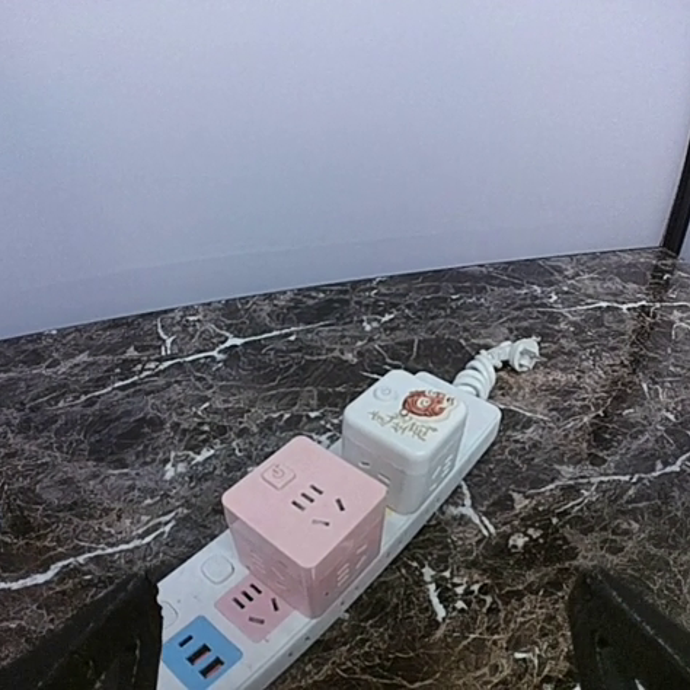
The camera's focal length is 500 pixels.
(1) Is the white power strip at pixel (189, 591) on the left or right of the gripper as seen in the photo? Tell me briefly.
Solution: Easy: left.
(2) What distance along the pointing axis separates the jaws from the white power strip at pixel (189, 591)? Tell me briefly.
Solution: Around 98 millimetres to go.
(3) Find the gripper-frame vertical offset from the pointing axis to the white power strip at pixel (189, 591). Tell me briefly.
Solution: Move 132 millimetres down.
